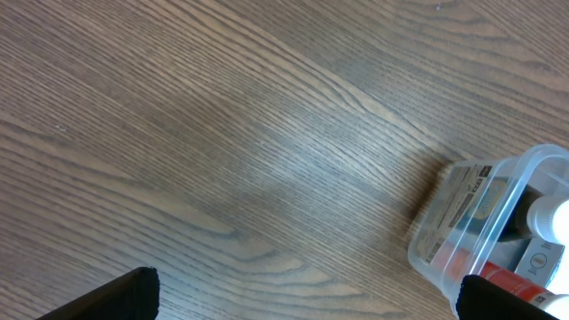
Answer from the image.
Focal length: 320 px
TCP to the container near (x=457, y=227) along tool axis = 11.9 cm.
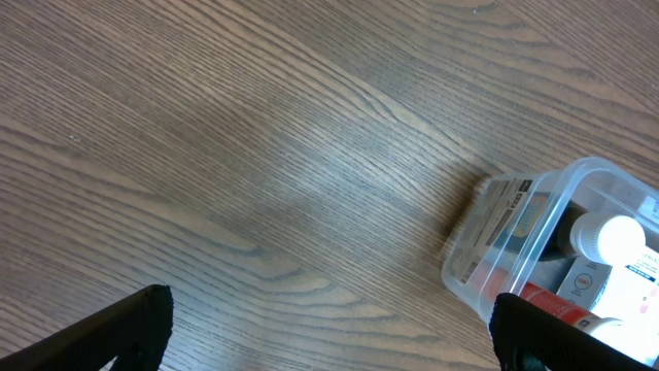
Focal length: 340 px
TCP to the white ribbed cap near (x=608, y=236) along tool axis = 8.5 cm.
